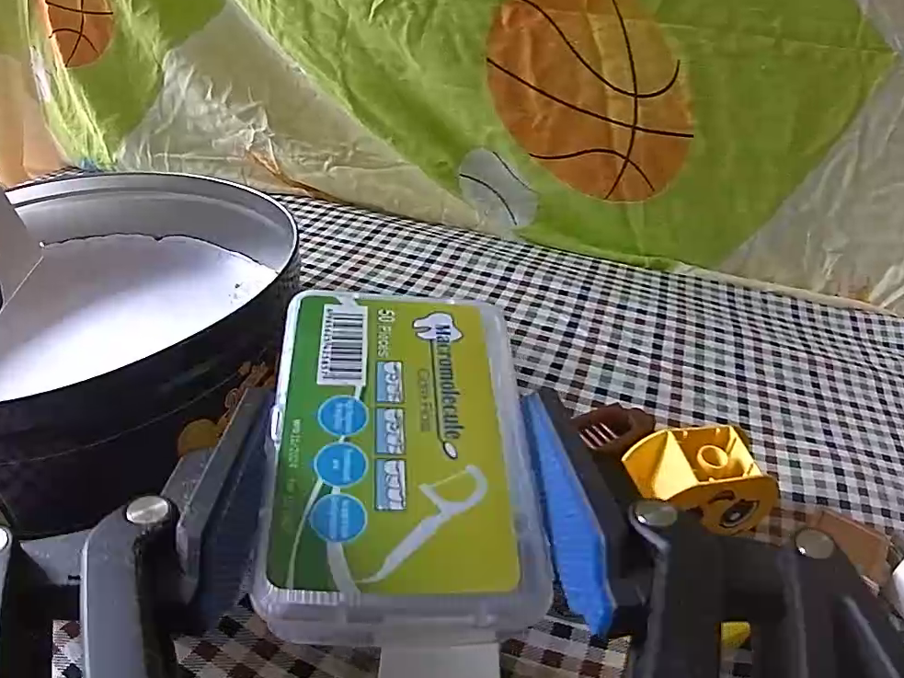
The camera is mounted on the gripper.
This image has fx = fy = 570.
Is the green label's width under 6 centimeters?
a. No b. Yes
b
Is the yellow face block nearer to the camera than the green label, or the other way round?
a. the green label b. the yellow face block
a
